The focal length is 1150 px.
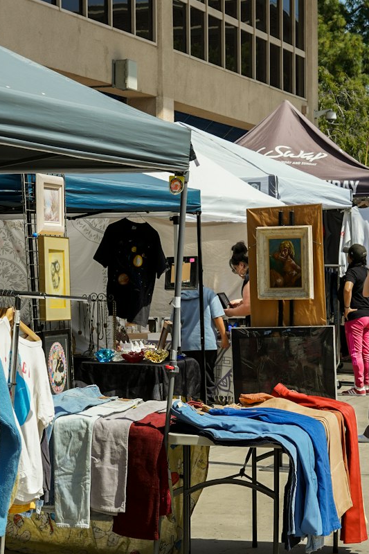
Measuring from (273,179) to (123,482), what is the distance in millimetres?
7561

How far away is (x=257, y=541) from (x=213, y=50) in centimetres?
1871

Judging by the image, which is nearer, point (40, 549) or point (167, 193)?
point (40, 549)

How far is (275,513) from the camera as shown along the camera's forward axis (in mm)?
5894

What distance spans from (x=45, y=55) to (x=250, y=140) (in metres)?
3.89

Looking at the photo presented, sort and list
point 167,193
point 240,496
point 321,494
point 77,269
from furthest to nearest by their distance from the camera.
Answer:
point 77,269, point 167,193, point 240,496, point 321,494

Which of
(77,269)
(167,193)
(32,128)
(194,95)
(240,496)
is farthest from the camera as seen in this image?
(194,95)

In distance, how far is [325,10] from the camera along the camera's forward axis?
45622 millimetres

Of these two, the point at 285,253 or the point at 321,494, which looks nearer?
the point at 321,494

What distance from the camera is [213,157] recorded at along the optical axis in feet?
43.6

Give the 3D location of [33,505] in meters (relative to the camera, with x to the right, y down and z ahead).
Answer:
(-0.78, 1.19, 5.90)

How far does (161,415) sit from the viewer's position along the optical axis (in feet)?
21.1

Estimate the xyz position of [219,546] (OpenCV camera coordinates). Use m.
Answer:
(0.23, 1.72, 7.26)

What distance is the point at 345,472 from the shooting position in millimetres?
6567

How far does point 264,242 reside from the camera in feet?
29.9

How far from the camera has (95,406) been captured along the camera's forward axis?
671 centimetres

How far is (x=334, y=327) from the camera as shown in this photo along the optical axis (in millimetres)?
8739

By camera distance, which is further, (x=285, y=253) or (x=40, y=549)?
(x=285, y=253)

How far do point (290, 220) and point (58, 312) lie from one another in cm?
242

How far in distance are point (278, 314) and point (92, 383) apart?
5.94 ft

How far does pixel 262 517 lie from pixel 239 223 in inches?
185

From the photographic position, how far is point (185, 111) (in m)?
24.5

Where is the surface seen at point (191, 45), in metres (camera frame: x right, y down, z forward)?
(0.14, -4.74, 23.91)
